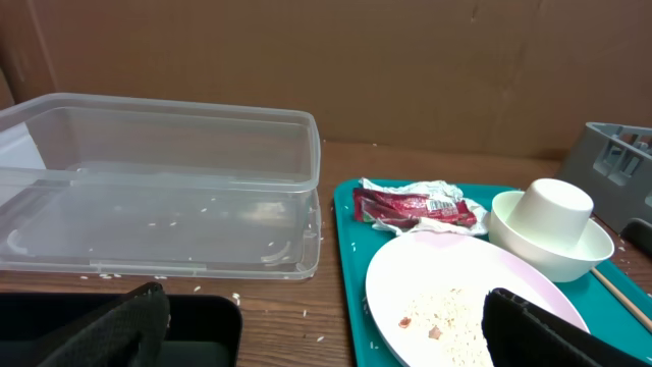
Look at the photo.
**Question:** Would the test x < width / 2 evaluate to true for the rice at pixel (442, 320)?
**Answer:** no

**Question:** A graduated filter darkens the photo progressively toward its bottom edge. Which of the rice or the red wrapper gets darkened more?
**Answer:** the rice

**Question:** To protect a centred gripper from the rice, on which side should a bumper pad go, right or left?
**Answer:** right

**Question:** Ranked by vertical place in the image, with rank 1 nearest the top edge, which of the rice or the red wrapper has the lower-numbered rank?
**Answer:** the red wrapper

